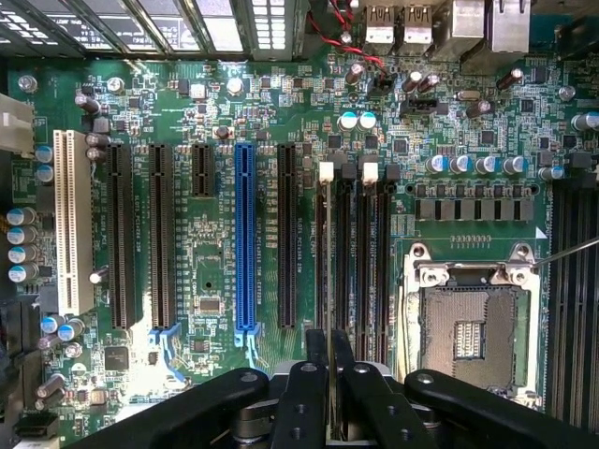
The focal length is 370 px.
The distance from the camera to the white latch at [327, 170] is 16.9 centimetres.
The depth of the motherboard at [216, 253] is 18.7 centimetres.
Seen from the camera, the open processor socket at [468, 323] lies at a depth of 19.1 centimetres.
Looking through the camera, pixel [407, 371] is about 19.1 centimetres away.
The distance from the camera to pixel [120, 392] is 18.8 centimetres.
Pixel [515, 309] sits 19.2 centimetres from the camera.
